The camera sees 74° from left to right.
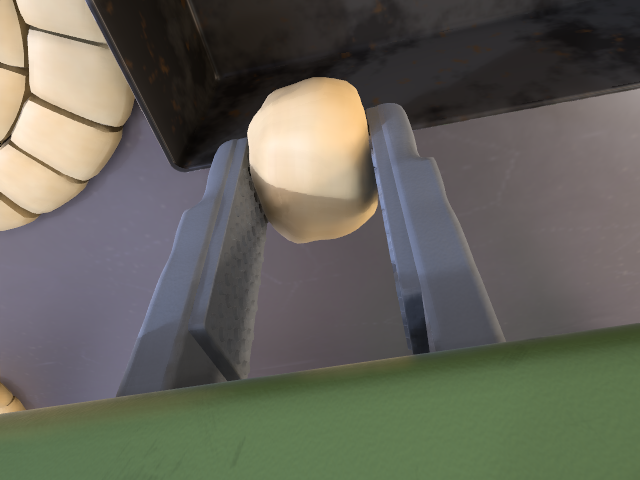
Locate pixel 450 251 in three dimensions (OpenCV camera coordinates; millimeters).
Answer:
(23, 2, 74)

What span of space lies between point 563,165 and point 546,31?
106 millimetres

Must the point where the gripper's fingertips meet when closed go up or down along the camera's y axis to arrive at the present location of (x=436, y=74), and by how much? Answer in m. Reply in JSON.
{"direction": "up", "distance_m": 0.039}

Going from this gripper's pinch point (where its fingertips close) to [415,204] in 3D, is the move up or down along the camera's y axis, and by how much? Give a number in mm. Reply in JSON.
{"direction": "down", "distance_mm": 28}

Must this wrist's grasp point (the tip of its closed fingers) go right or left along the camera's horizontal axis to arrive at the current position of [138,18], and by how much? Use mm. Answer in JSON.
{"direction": "left", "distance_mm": 68}

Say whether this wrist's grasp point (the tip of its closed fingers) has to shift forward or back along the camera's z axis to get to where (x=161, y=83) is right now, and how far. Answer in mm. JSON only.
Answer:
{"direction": "forward", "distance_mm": 34}

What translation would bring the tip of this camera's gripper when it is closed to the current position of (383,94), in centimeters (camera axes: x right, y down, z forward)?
(3.0, -3.0, 4.8)

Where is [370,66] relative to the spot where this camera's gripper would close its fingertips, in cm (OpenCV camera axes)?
(2.7, -5.0, 6.8)

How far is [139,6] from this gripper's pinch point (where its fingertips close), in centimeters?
9.1

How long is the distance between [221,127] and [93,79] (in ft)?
0.261

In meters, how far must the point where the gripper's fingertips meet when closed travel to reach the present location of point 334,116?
0.038

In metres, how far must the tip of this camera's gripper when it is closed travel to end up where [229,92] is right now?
0.101

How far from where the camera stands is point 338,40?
220mm

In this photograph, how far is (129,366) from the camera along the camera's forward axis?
2.90 inches

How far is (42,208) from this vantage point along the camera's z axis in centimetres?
27.7

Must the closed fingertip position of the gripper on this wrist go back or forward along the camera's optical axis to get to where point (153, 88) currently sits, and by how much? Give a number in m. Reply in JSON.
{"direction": "forward", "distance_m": 0.028}

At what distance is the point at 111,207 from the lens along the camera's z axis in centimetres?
29.7

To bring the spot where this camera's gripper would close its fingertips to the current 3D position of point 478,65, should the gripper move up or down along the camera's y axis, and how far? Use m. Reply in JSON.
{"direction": "up", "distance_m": 0.043}

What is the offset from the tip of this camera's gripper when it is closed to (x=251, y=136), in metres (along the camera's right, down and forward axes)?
(-0.017, 0.007, -0.026)

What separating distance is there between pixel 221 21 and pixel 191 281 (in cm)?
17.7
